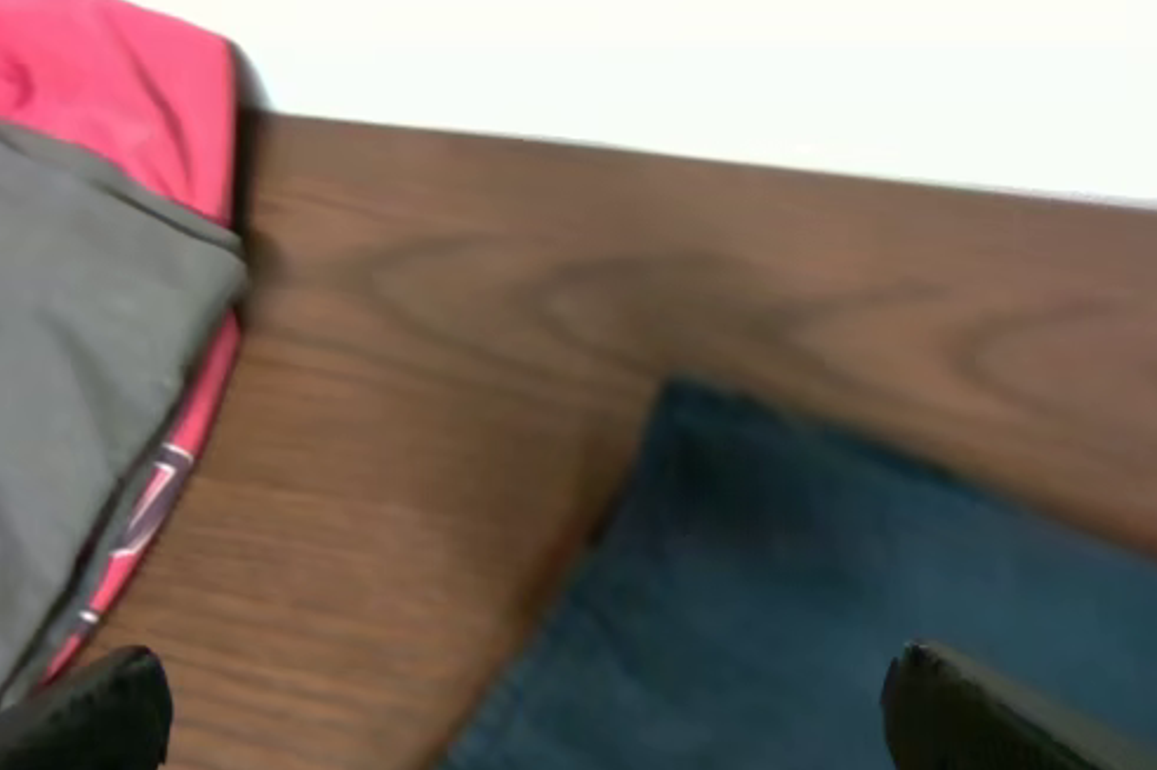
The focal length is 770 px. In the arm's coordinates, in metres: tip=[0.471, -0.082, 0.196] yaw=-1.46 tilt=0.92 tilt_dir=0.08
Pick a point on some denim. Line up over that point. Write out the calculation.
Denim: at (797, 552)
Spot straight below the gripper: (502, 757)
Gap right in the image ≈ 0.119 m
Gap up in the image ≈ 0.078 m
Image right, in the arm's axes = (cos(yaw), sin(yaw)) = (cos(-1.46), sin(-1.46)) = (0.111, -0.994)
Image up, in the arm's axes = (-sin(yaw), cos(yaw)) = (0.994, 0.111)
Move = gap right × image right + gap up × image up = 0.119 × (0.111, -0.994) + 0.078 × (0.994, 0.111) = (0.091, -0.110) m
Target = tip + move = (0.471, -0.082) + (0.091, -0.110) = (0.562, -0.192) m
Length of the move = √(0.091² + (-0.110)²) = 0.143 m
Lined up before the move (within 0.02 m)? 0.143 ≥ 0.02, so no
